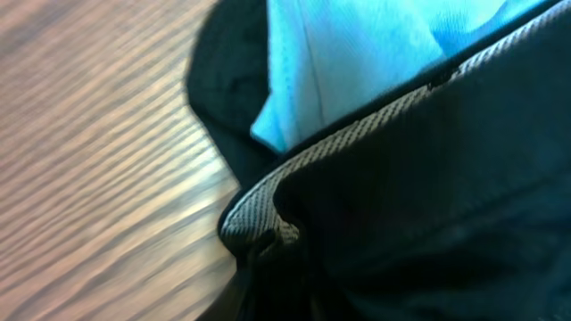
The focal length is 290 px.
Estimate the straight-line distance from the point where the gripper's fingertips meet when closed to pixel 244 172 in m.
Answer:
0.035

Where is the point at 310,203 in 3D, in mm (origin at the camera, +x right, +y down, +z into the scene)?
(11, 17, 113)

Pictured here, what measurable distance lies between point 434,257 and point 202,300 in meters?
0.099

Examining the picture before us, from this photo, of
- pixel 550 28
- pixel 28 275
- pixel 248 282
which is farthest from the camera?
pixel 28 275

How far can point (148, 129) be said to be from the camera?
110 millimetres

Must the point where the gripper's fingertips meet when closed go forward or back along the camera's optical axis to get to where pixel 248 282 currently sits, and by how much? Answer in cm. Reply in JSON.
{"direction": "back", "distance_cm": 2.6}

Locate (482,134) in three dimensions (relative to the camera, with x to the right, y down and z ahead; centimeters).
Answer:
(7.7, -1.0, 11.2)

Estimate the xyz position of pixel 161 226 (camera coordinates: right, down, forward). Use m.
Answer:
(-0.049, 0.027, 0.116)

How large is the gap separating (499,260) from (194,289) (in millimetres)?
127

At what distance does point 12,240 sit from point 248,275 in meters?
0.114

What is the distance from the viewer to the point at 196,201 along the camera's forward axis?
4.46 inches

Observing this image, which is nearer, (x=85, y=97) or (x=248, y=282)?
(x=248, y=282)

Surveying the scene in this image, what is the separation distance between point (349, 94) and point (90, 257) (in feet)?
0.403

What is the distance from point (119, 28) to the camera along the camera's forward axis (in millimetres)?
104

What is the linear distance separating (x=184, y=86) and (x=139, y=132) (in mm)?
25

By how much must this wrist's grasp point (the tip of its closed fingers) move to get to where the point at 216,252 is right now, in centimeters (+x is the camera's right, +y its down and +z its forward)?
(-2.7, 0.3, 2.2)

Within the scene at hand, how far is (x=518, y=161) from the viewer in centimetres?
11.3

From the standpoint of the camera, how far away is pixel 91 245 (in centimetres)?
11.8

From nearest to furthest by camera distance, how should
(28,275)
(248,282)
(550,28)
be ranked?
(248,282), (550,28), (28,275)

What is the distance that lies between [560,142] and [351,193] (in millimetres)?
82

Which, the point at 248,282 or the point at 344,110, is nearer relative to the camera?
the point at 248,282

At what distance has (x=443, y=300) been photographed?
12.1cm

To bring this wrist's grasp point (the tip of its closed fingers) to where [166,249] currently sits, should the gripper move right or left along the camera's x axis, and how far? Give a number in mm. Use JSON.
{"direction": "left", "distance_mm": 47}

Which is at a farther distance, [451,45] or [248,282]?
[451,45]

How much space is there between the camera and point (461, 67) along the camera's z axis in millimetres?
104

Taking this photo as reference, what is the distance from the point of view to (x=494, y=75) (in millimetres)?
106

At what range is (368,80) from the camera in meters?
0.103
